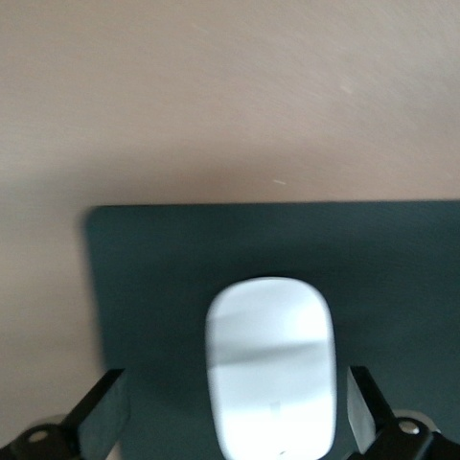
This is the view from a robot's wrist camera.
[INFO] the white mouse at pixel (270, 365) distance along gripper axis: 1.3 centimetres.
[INFO] L/R of the white mouse at pixel (270, 365) w.r.t. gripper: Right.
